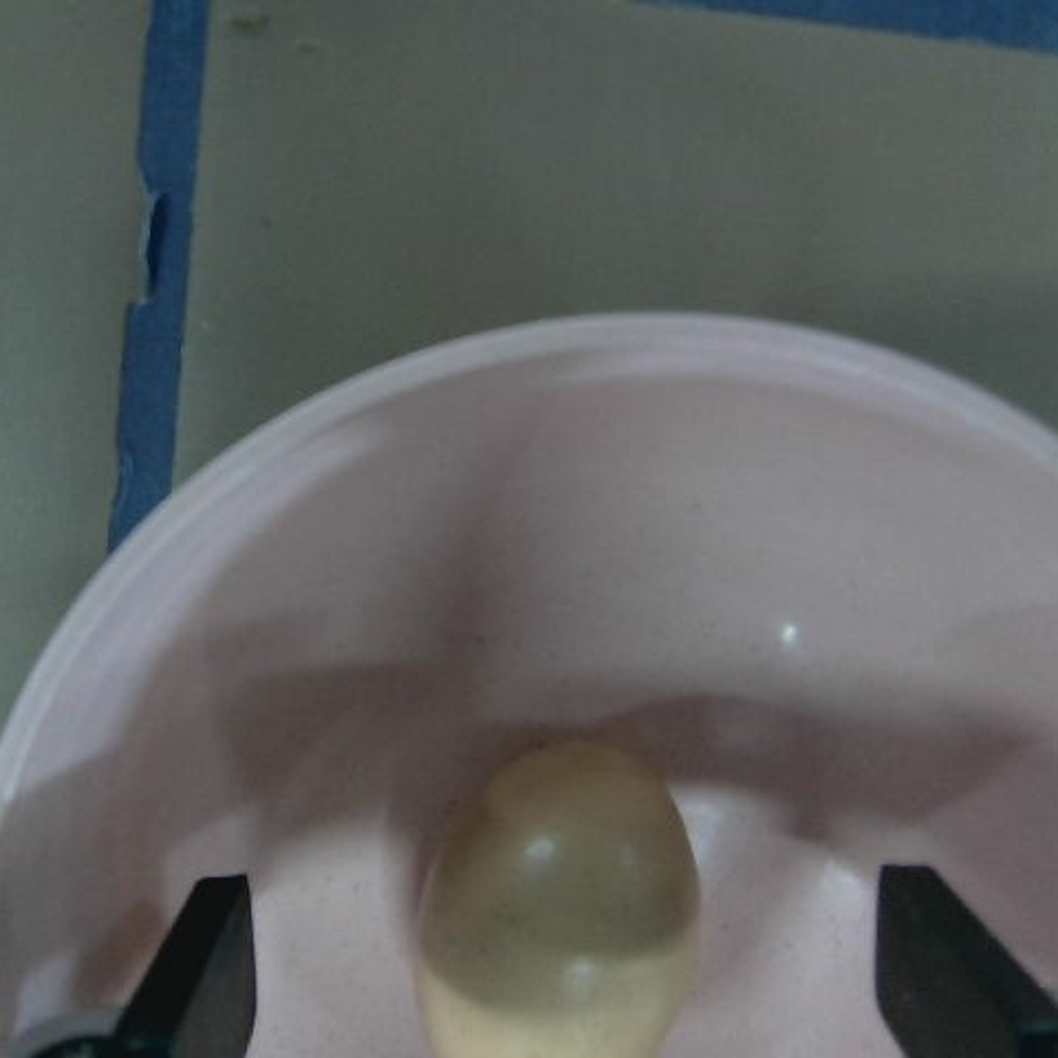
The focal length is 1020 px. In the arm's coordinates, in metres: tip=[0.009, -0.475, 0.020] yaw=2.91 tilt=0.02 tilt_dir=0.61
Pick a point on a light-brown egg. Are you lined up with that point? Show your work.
Light-brown egg: pixel (560, 891)
Going straight down, the gripper lands at: (556, 898)
Offset right in the image: about 0.000 m
Offset up in the image: about 0.007 m
Image right, in the arm's axes = (cos(yaw), sin(yaw)) = (cos(2.91), sin(2.91)) = (-0.973, 0.230)
Image up, in the arm's axes = (-sin(yaw), cos(yaw)) = (-0.230, -0.973)
Move = offset right * image right + offset up * image up = 0.000 * (-0.973, 0.230) + 0.007 * (-0.230, -0.973) = (-0.002, -0.007) m
Target = tip + move = (0.009, -0.475) + (-0.002, -0.007) = (0.007, -0.482) m
Length of the move = sqrt((-0.002)^2 + (-0.007)^2) = 0.007 m
Lined up (within 0.02 m)? 0.007 < 0.02, so yes
